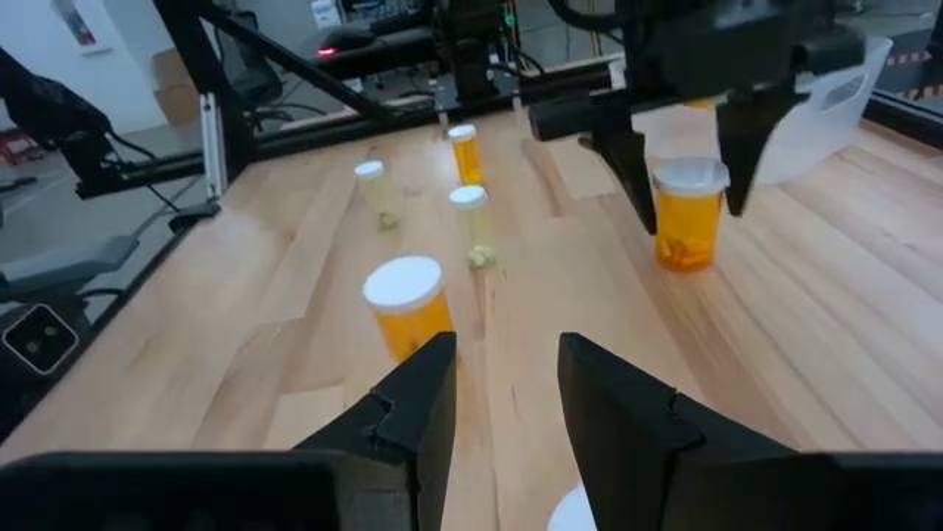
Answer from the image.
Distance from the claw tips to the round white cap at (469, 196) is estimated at 0.246 m.
